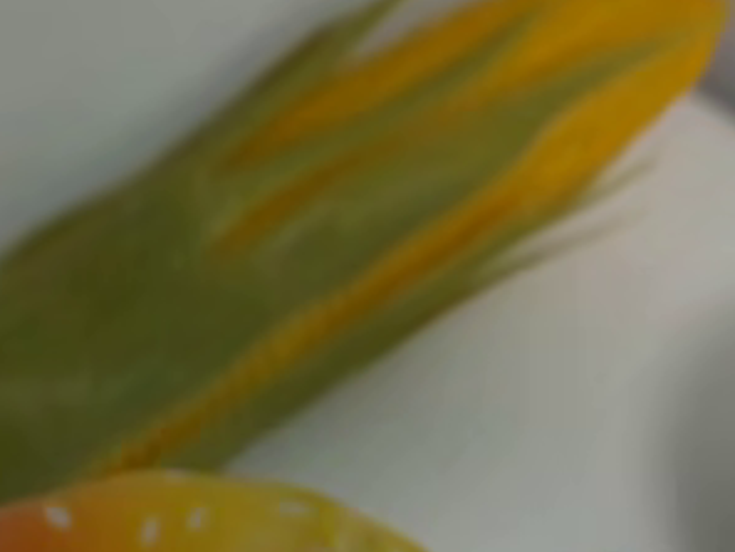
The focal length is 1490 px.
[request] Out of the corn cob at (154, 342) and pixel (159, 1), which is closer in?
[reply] the corn cob at (154, 342)
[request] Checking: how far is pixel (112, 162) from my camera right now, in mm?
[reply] 266 mm
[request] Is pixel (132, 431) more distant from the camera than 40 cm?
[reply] no
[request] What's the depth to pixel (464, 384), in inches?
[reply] 10.1 in
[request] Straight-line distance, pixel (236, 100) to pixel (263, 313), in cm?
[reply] 4.8 cm
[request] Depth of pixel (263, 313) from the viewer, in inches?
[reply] 9.7 in
